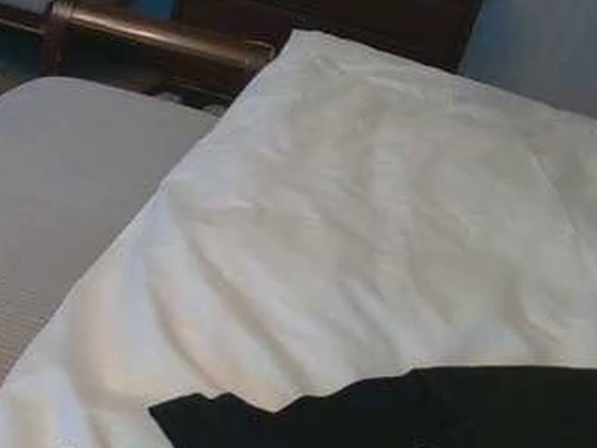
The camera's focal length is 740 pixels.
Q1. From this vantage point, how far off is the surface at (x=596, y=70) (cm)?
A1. 345.6 cm.

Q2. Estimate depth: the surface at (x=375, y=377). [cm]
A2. 47.4 cm.

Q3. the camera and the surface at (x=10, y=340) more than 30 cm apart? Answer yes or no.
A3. Yes.

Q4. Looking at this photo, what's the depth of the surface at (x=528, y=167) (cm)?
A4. 100.5 cm.

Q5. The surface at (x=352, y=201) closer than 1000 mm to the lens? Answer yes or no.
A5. Yes.

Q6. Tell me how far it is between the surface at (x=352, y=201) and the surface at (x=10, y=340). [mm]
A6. 368 mm.

